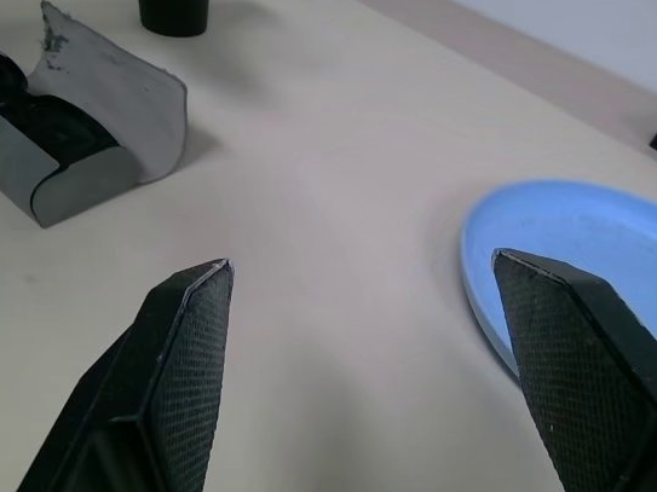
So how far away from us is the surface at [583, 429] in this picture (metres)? about 0.071 metres
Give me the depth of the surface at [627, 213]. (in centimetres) about 30.0 centimetres
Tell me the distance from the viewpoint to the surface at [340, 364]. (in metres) about 0.199 metres
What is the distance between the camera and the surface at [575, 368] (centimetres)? about 7.2 centimetres
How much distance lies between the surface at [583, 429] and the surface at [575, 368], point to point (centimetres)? about 0.9 centimetres
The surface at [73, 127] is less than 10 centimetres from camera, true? no
